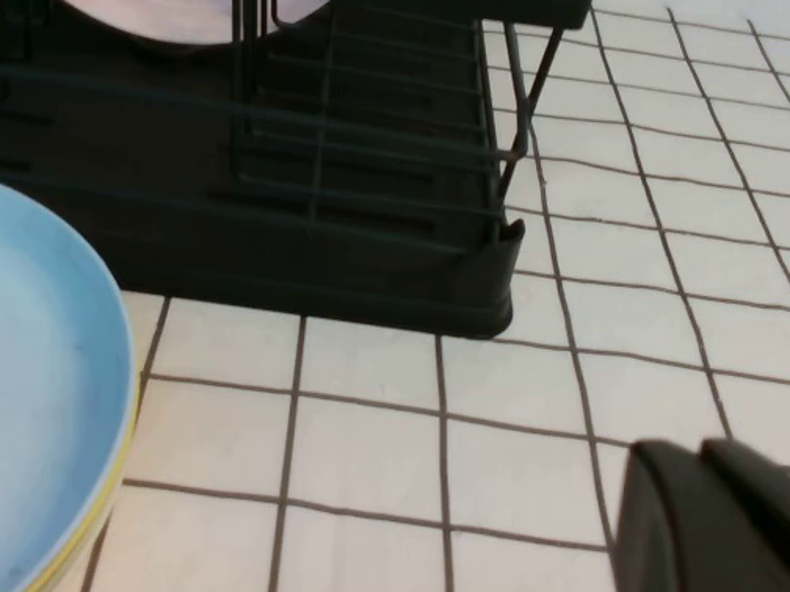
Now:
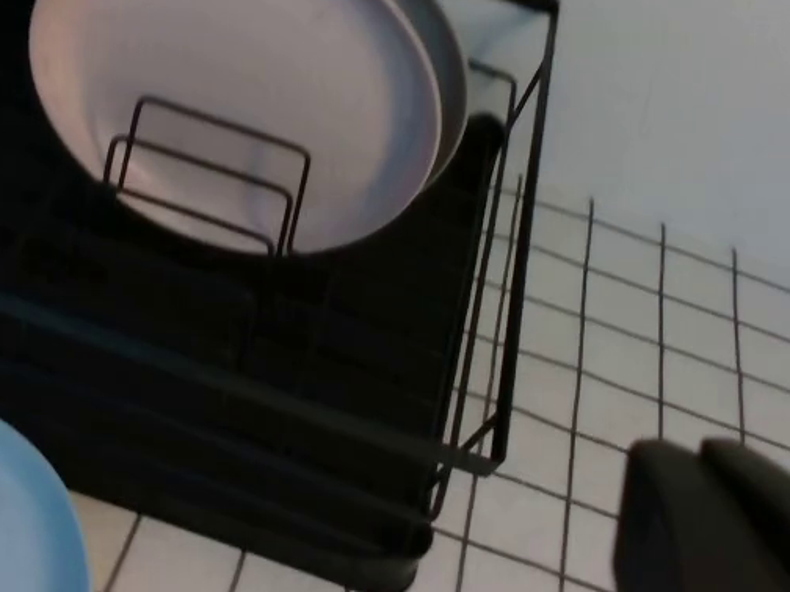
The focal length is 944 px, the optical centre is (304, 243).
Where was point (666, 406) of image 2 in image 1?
[733, 143]
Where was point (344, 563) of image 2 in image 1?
[424, 299]
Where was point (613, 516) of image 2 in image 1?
[717, 233]
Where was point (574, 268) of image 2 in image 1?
[589, 48]
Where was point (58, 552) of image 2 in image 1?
[73, 317]
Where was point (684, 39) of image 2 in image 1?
out of view
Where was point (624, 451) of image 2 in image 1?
[704, 185]
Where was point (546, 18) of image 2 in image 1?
out of view
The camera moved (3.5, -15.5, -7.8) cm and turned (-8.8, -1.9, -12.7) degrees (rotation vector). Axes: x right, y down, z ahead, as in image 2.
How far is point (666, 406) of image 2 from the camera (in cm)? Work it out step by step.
Same point in image 1: (733, 143)
Lens distortion: small
Without the rotation = (733, 143) rotated by (8.8, 1.9, 12.7) degrees = (809, 97)
Shift in y = 97 - 406 = -309 px
Pixels from centre = 97 - 243 = -146 px
Depth = (focal length · move down - pixels from centre · move ahead) / shift = (944 · (-15.5) - (-146) · (-7.8)) / (-309) = (-14632 - 1138.8) / (-309) = -15770.8 / (-309) = 51.0 cm
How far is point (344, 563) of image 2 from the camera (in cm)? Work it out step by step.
Same point in image 1: (424, 299)
Lens distortion: small
Without the rotation = (424, 299) rotated by (8.8, 1.9, 12.7) degrees = (457, 183)
Shift in y = 183 - 563 = -380 px
Pixels from centre = 183 - 243 = -60 px
Depth = (focal length · move down - pixels from centre · move ahead) / shift = (944 · (-15.5) - (-60) · (-7.8)) / (-380) = (-14632 - 468) / (-380) = -15100 / (-380) = 39.7 cm
